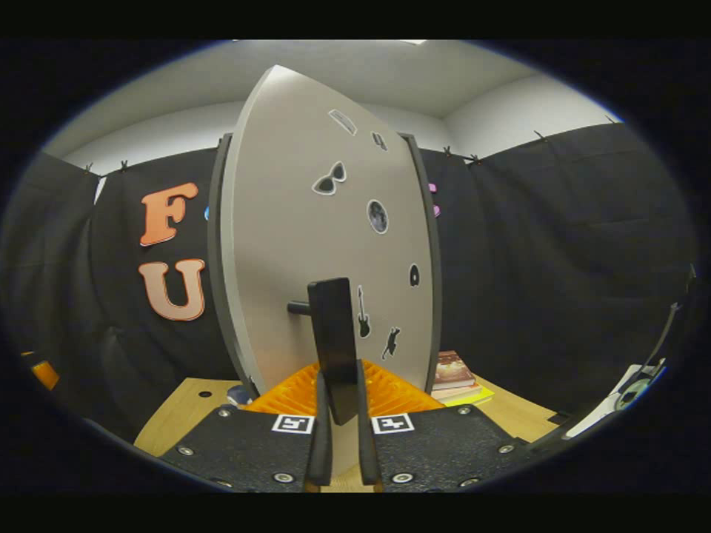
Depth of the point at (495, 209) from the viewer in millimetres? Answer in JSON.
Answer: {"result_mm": 305}
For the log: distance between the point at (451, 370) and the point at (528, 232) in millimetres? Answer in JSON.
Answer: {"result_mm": 243}
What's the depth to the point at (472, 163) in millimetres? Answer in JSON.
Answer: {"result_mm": 320}
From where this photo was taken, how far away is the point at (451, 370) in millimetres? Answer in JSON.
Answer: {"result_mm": 205}
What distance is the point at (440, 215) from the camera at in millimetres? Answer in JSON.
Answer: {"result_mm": 304}
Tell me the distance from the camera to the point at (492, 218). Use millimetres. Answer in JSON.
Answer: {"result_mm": 312}
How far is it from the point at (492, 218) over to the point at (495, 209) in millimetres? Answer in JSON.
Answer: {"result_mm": 15}
